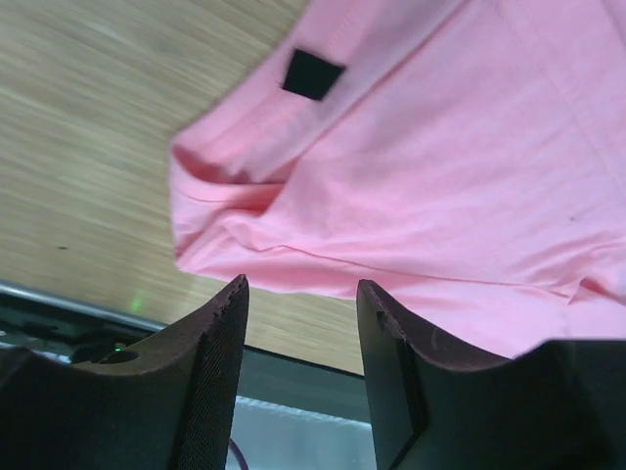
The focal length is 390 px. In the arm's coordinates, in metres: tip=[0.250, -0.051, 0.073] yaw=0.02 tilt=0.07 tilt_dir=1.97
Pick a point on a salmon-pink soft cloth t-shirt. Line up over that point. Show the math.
Salmon-pink soft cloth t-shirt: pixel (453, 176)
Going straight down, the gripper lands at: (309, 183)
Error right in the picture: about 0.069 m
Error up in the picture: about 0.007 m
Picture right, in the arm's axes = (cos(yaw), sin(yaw)) = (cos(0.02), sin(0.02)) = (1.000, 0.020)
Picture up, in the arm's axes = (-sin(yaw), cos(yaw)) = (-0.020, 1.000)
Move = error right * picture right + error up * picture up = 0.069 * (1.000, 0.020) + 0.007 * (-0.020, 1.000) = (0.069, 0.008) m
Goal = tip + move = (0.250, -0.051) + (0.069, 0.008) = (0.319, -0.043) m
Distance to move = sqrt(0.069^2 + 0.008^2) = 0.069 m
Lined up before the move (within 0.02 m)? 0.069 >= 0.02, so no
